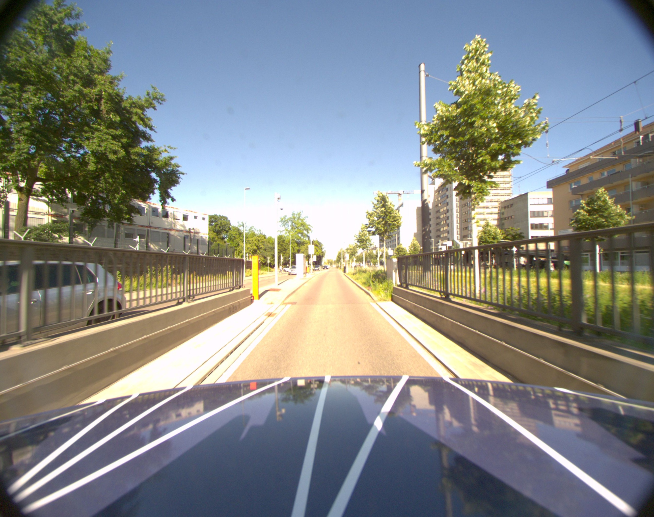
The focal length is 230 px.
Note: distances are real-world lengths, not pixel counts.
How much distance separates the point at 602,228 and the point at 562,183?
30486 millimetres

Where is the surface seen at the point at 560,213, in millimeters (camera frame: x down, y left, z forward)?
(-7807, -38059, 37688)

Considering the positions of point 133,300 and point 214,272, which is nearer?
point 133,300

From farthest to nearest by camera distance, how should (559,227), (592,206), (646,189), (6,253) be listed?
(559,227) → (646,189) → (592,206) → (6,253)

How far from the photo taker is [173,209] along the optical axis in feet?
93.5

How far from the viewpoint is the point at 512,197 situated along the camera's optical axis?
7265cm

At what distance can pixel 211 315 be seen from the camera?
533 cm

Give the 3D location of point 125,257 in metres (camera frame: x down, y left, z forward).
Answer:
(-0.18, 11.32, 12.79)

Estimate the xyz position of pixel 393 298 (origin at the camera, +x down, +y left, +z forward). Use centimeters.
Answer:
(124, -219, 772)

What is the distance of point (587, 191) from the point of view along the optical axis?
3283cm

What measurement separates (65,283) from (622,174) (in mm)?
48026

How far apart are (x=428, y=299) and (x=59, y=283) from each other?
6354 mm

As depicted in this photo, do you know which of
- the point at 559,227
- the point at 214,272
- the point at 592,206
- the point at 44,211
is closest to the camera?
the point at 214,272

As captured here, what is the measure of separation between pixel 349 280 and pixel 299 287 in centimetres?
609

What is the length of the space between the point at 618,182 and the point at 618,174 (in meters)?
1.15

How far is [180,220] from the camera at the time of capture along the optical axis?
29.3 meters

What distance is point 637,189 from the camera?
27.3m

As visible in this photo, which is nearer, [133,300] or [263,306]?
[133,300]

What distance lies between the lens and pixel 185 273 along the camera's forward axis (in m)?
4.74

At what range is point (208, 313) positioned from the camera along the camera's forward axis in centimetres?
513

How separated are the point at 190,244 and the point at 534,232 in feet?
271

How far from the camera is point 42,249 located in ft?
29.8

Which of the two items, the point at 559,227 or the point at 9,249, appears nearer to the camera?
the point at 9,249
